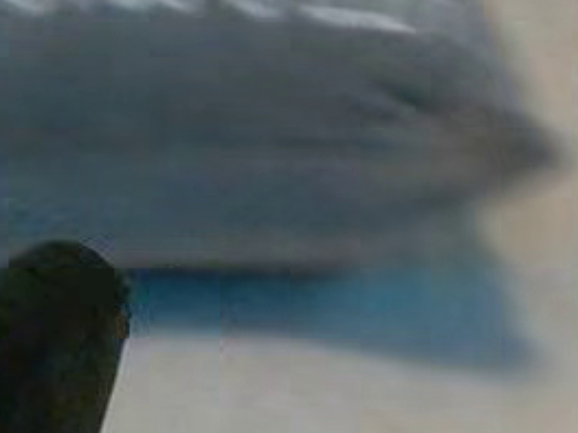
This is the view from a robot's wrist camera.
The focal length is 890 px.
depth difference (point (53, 190) farther than point (117, 322)) (cm): 20
depth difference (point (392, 306) farther than point (321, 16)) (cm): 6
distance camera to point (519, 396) (cm): 32
point (445, 403) observed depth (cm): 32
distance camera to point (409, 387) (cm): 32
